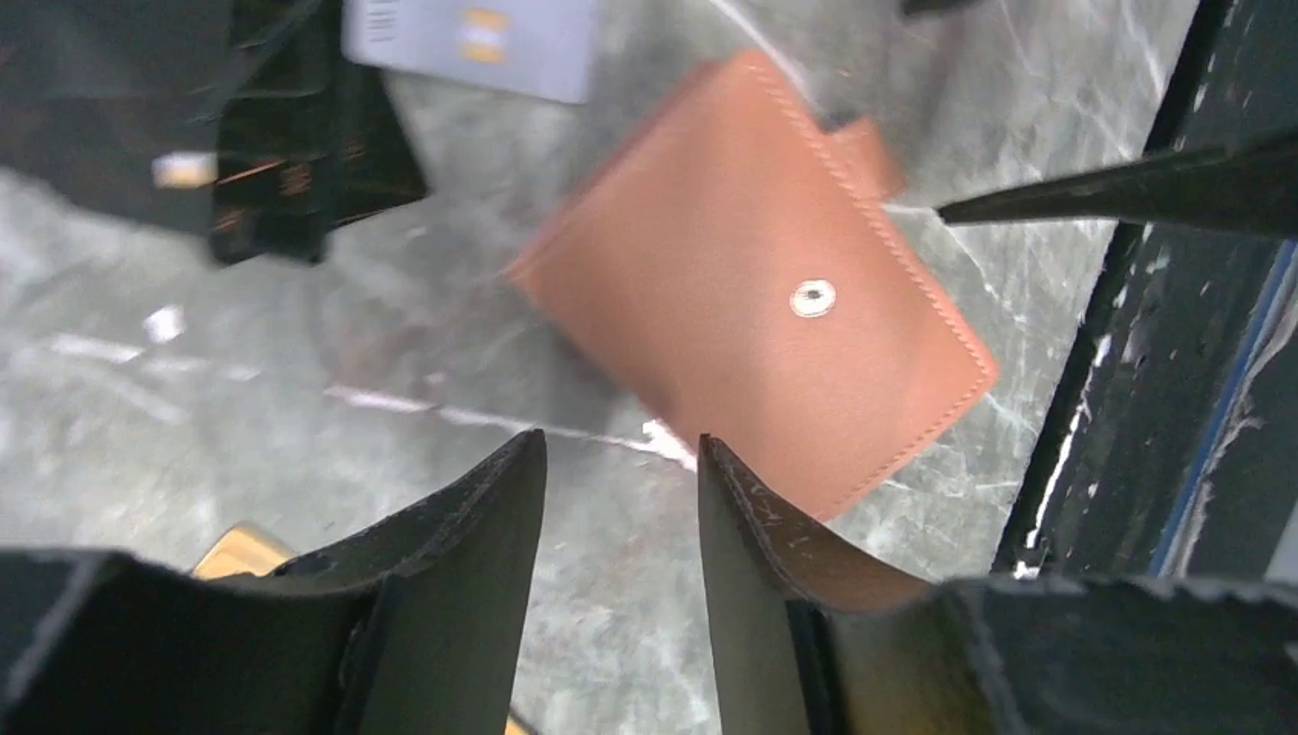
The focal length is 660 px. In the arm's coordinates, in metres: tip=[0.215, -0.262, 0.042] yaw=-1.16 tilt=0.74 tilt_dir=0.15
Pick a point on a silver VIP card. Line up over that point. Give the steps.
Silver VIP card: pixel (502, 45)
Where the gripper would land: (597, 413)
Offset right in the picture ≈ -0.024 m
Offset up in the picture ≈ 0.091 m
Picture right, in the arm's axes = (cos(yaw), sin(yaw)) = (cos(-1.16), sin(-1.16)) = (0.399, -0.917)
Picture up, in the arm's axes = (-sin(yaw), cos(yaw)) = (0.917, 0.399)
Move = offset right × picture right + offset up × picture up = -0.024 × (0.399, -0.917) + 0.091 × (0.917, 0.399) = (0.074, 0.058) m
Target = tip + move = (0.215, -0.262) + (0.074, 0.058) = (0.289, -0.204) m
Distance to move = √(0.074² + 0.058²) = 0.094 m
Lined up to begin with (within 0.02 m)? 0.094 ≥ 0.02, so no
